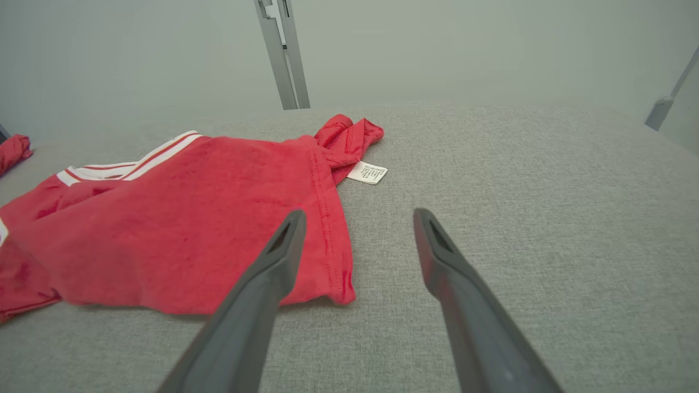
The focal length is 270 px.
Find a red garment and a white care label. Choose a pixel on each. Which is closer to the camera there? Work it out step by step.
Red garment: pixel (142, 232), depth ≈ 16.9 cm
White care label: pixel (367, 173), depth ≈ 25.6 cm
Compare the depths: 16.9 < 25.6
Closer: red garment
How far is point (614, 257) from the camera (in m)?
0.172
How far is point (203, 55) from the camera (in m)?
0.662
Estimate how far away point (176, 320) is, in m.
0.171
